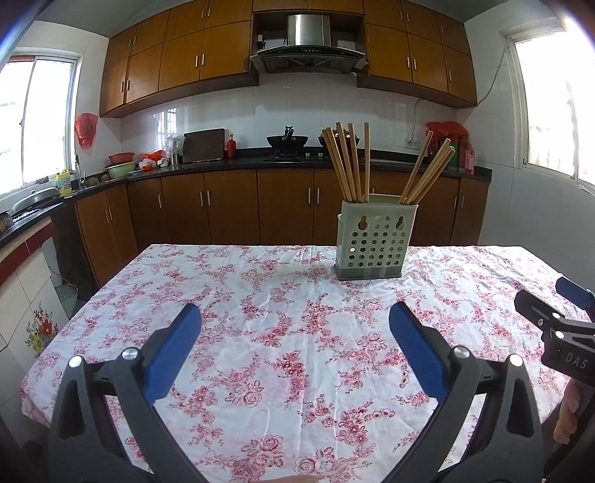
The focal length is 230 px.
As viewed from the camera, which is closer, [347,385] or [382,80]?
[347,385]

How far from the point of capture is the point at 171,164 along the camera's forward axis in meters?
1.834

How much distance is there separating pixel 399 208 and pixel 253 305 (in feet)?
0.902

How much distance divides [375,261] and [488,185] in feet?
6.210

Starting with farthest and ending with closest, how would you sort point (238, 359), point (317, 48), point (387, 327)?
point (317, 48)
point (387, 327)
point (238, 359)

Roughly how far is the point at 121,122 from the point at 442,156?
2898mm

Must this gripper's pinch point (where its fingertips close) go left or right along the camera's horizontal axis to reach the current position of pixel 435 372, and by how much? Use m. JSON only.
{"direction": "right", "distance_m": 0.052}

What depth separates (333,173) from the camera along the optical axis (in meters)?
1.442

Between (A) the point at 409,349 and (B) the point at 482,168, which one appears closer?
(A) the point at 409,349

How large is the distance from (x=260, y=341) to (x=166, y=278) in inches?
9.48

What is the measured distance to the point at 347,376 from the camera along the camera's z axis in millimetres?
213

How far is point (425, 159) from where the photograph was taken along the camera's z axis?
1.855m

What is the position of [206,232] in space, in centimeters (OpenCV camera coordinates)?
(-66.5, -7.3, 160.3)

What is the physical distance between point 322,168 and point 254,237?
67.5 cm

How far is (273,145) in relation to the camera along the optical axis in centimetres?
159.1

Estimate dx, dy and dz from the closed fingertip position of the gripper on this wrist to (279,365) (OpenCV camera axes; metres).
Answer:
(-0.019, 0.103, 0.100)

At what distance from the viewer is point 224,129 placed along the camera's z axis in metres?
1.798

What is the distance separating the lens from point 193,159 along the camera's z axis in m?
1.847

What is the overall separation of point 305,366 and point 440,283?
31.1 centimetres

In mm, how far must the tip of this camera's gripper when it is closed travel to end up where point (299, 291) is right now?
241

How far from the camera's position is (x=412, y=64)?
1238 millimetres

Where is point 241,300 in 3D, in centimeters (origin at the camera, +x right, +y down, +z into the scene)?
(-8.4, 9.0, 33.8)

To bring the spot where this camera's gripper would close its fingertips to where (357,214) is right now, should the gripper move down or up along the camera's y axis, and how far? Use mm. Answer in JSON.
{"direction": "up", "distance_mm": 78}

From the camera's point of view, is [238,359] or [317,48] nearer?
[238,359]

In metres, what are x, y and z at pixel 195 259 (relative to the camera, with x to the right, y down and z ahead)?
(-0.216, 0.037, 0.457)

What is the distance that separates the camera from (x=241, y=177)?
145.0 cm

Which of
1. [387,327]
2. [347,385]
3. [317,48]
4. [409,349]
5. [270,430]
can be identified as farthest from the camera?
[317,48]
